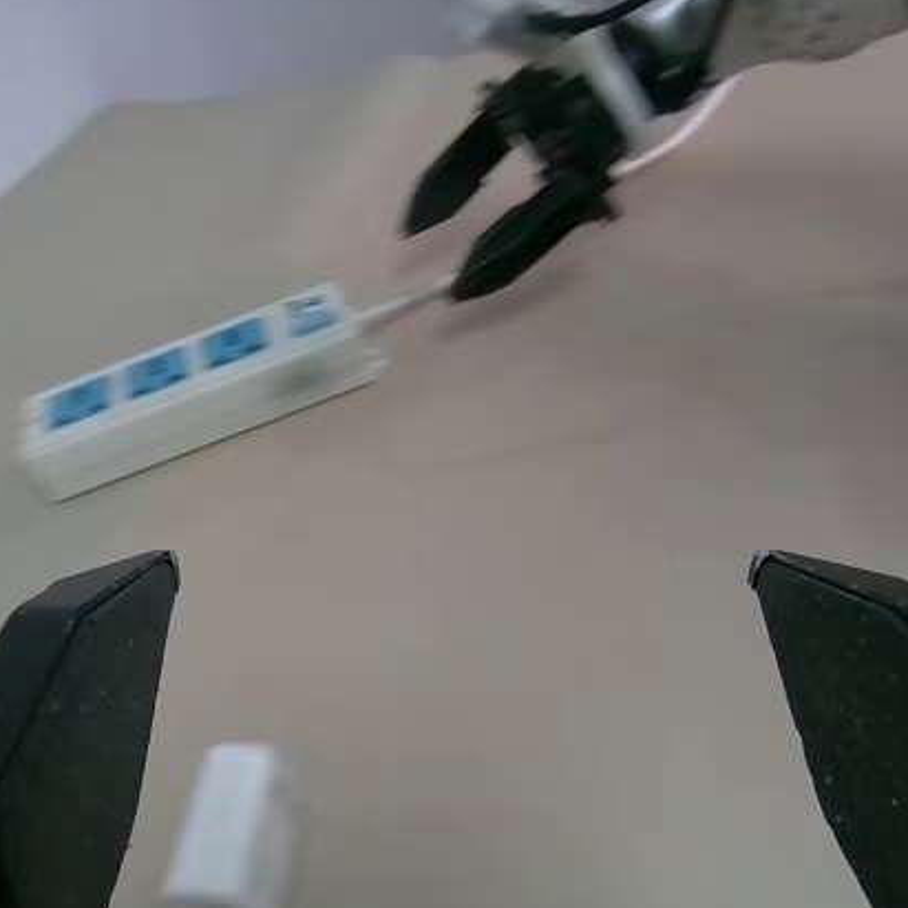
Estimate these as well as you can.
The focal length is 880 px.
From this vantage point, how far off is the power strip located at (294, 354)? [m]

Relative to the camera, the power strip located at (294, 354) sits at a depth of 0.410 m.

